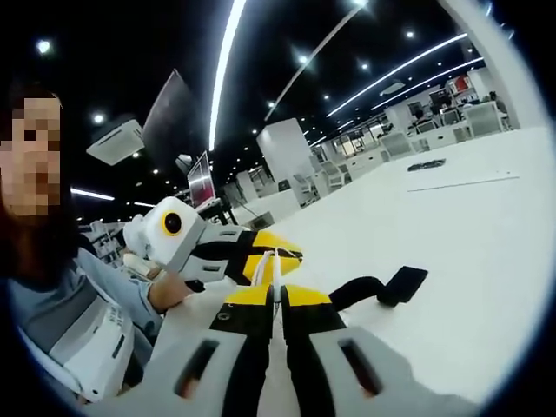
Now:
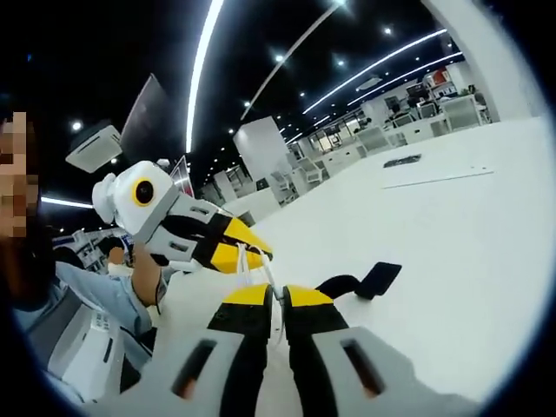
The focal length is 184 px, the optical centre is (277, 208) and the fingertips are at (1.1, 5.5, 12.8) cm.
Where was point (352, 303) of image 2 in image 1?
[374, 309]
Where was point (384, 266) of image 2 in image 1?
[409, 270]
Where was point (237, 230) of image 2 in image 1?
[264, 239]
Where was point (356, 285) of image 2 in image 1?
[380, 289]
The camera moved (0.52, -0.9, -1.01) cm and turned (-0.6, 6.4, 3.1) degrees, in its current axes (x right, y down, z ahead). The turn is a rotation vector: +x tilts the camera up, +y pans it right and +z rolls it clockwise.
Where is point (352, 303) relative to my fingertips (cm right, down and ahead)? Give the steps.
Same point in image 1: (374, 309)
Lens distortion: too large to triangulate
Depth ≈ 15.7 cm
Right of the camera ≈ 7.6 cm
Down from the camera ≈ 9.7 cm
Offset = (right, down, depth) - fingertips = (7.6, 9.7, 15.7) - (1.1, 5.5, 12.8) = (6.5, 4.2, 2.9) cm
If I closed now, would that point be between the fingertips? no
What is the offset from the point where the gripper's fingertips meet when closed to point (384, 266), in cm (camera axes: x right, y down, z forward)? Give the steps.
Same point in image 1: (409, 270)
Lens distortion: too large to triangulate
Depth ≈ 17.7 cm
Right of the camera ≈ 12.2 cm
Down from the camera ≈ 6.7 cm
Offset = (right, down, depth) - fingertips = (12.2, 6.7, 17.7) - (1.1, 5.5, 12.8) = (11.1, 1.2, 4.9) cm
If I closed now, would that point be between the fingertips? no
